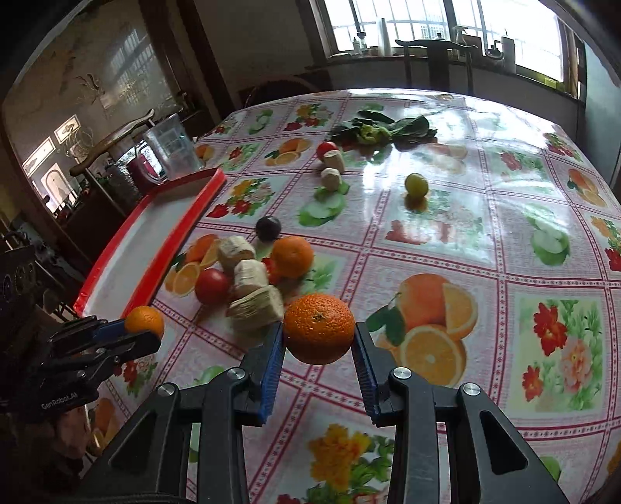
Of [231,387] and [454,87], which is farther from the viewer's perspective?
[454,87]

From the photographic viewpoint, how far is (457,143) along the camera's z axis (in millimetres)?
271

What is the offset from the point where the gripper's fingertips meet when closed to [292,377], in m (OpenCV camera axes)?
(-0.018, 0.039, 0.023)

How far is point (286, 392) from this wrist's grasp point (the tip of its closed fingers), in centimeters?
5.6

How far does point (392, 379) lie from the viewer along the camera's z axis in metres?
0.076

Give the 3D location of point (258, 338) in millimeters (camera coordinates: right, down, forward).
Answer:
(-45, 56, 176)

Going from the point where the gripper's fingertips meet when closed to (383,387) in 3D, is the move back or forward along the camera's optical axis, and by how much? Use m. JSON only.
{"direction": "back", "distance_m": 0.055}

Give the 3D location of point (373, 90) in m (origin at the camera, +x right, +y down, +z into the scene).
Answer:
(0.121, -0.374, 0.396)

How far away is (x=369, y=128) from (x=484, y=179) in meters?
0.174

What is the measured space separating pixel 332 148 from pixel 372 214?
0.126 meters

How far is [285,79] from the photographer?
1.335 metres

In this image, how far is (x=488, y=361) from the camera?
0.399 ft

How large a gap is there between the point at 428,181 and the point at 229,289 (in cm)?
24.6

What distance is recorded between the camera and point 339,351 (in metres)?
0.105

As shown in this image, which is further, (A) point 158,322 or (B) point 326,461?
(A) point 158,322

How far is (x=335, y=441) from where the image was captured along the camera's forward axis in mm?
119

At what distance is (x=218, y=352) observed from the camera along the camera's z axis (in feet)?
0.573

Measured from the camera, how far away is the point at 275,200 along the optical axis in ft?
0.947

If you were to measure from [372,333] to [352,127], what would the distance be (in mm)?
341

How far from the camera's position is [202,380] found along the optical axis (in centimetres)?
16.0

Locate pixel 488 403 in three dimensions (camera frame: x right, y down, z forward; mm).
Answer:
(59, 47, 56)

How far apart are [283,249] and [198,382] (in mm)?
131

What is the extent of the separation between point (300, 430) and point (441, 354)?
105mm

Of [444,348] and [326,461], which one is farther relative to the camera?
[444,348]

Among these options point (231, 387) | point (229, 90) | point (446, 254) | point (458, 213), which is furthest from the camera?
point (229, 90)

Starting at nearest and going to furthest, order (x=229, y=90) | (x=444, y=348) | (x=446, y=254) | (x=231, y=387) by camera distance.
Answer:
1. (x=231, y=387)
2. (x=444, y=348)
3. (x=446, y=254)
4. (x=229, y=90)

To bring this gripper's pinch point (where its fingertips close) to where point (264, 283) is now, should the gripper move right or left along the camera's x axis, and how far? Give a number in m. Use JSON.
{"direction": "left", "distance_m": 0.043}
